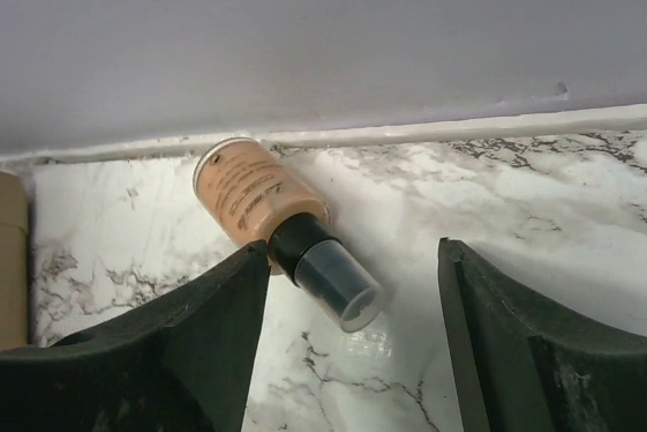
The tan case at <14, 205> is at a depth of 34.3 cm.
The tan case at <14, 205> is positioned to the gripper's left.
